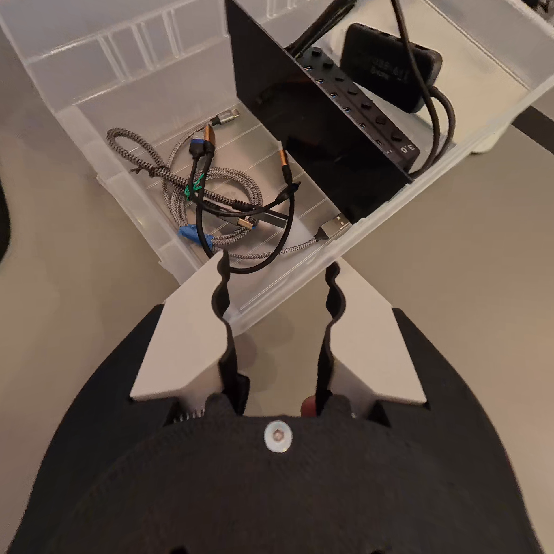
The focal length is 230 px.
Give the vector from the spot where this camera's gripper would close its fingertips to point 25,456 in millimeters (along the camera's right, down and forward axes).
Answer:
(-168, 135, 2)

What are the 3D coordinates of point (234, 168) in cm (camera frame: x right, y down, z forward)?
(-4.1, -10.4, 22.3)

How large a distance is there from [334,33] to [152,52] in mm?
218

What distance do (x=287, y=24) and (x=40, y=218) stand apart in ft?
0.919

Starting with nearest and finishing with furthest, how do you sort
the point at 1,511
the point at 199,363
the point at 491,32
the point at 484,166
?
the point at 199,363 → the point at 1,511 → the point at 484,166 → the point at 491,32

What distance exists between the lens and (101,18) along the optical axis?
152mm

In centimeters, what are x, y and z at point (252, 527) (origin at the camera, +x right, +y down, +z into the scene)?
(-0.4, 4.1, 3.8)

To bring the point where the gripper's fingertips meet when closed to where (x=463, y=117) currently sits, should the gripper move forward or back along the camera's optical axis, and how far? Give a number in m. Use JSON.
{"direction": "forward", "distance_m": 0.110}

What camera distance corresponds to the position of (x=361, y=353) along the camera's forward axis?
73mm

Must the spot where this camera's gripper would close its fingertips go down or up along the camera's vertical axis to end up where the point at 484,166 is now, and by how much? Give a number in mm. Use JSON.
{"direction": "up", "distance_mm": 106}

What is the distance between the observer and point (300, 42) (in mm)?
185

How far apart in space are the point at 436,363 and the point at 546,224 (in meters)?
0.302

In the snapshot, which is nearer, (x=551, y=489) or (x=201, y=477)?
(x=201, y=477)

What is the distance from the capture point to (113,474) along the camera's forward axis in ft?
0.144

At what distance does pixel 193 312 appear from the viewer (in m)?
0.087

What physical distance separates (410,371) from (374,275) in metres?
0.155

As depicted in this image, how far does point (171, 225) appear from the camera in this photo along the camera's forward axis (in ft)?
0.657

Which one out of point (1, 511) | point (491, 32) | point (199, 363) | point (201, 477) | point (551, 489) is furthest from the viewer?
point (491, 32)

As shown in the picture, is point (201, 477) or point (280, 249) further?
point (280, 249)

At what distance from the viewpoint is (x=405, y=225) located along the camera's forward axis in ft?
0.744

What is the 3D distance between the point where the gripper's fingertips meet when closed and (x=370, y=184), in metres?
0.087

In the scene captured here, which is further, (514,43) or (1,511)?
(514,43)

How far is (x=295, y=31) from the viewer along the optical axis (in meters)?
0.226

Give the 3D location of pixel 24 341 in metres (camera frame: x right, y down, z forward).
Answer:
(-0.186, 0.047, 0.171)

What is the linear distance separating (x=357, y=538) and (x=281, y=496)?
1.3 centimetres

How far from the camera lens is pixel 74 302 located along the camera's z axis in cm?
18.1

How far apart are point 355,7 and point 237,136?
0.246 meters
